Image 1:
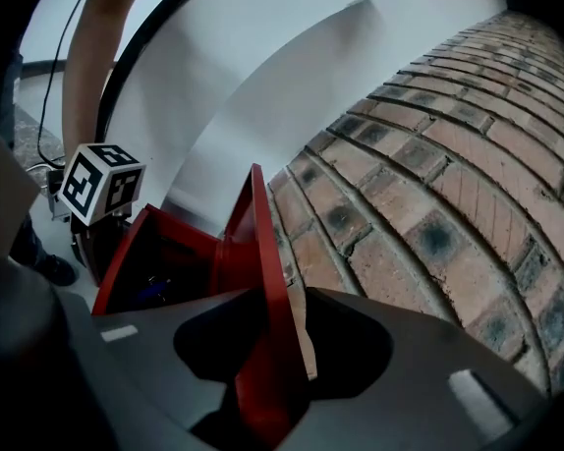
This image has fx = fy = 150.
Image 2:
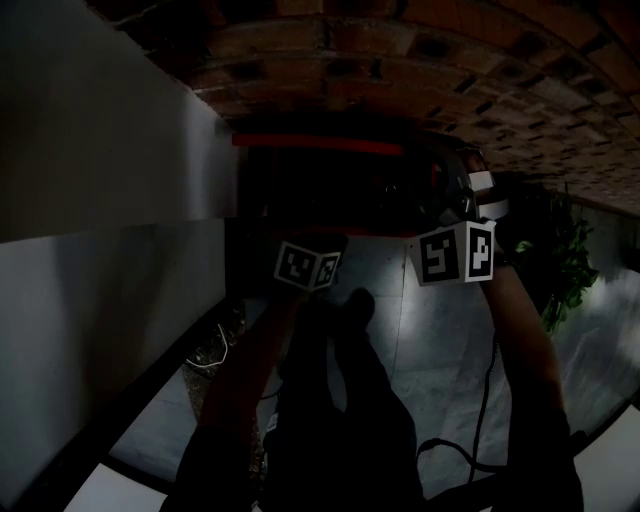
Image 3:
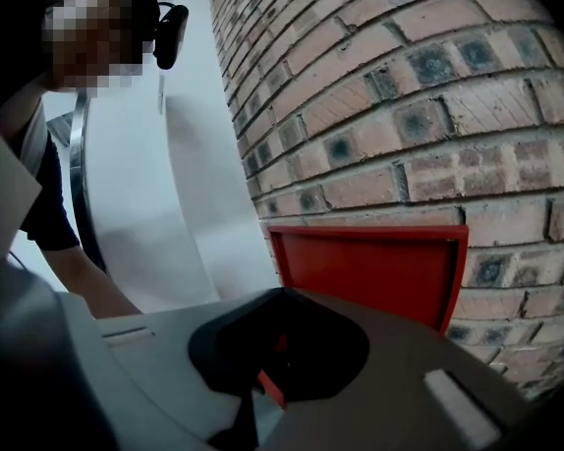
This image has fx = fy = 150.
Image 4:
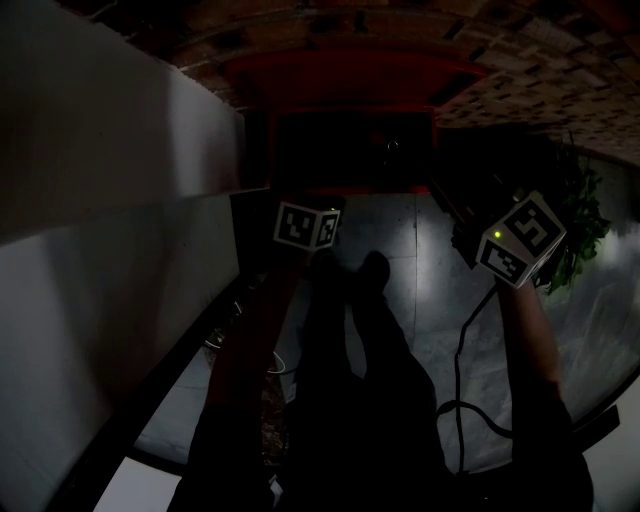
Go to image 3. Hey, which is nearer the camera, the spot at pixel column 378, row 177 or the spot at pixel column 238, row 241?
spot at pixel column 378, row 177
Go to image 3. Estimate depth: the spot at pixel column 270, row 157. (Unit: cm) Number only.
30.3
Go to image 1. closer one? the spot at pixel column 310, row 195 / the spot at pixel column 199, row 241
spot at pixel column 310, row 195
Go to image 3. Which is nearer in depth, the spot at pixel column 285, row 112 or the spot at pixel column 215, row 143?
spot at pixel column 285, row 112
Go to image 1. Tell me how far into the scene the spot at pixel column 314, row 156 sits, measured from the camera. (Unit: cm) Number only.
26.9
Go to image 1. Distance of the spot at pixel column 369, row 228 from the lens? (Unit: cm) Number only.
15.2
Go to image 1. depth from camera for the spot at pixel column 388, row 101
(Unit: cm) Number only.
18.6
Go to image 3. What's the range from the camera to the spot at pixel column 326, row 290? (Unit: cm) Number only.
30.1
